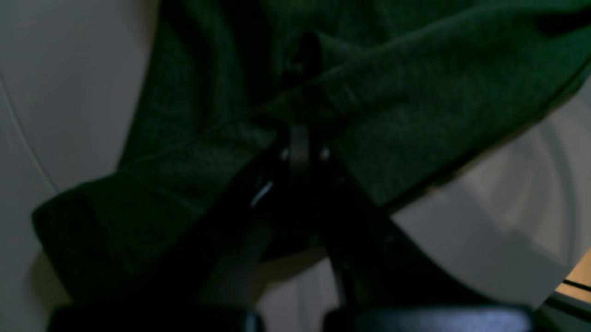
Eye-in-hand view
Find the distance between pixel (65, 167) and the camera.
11.5 cm
How far apart are pixel (65, 167) and pixel (499, 199) in real space, point to point?
23.1 cm
Find out if pixel (83, 115) is farther than 20 cm from the camera
Reply YES or NO.
NO
Camera distance of pixel (153, 66)?
11.8 cm
What's the distance between pixel (523, 251) and pixel (153, 66)?
23.1 cm
Quick check: how far is pixel (205, 111) from pixel (83, 115)?
5.7 cm
